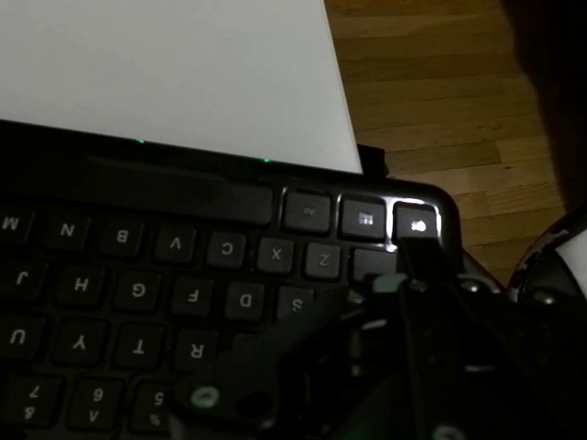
In the real scene, the point at column 319, row 87 and the point at column 287, row 150 are separated by 4 cm, point to point.
Looking through the camera, the point at column 199, row 283 is about 17 cm away.
The z-distance from the camera to the point at column 287, row 150 is 21 cm.
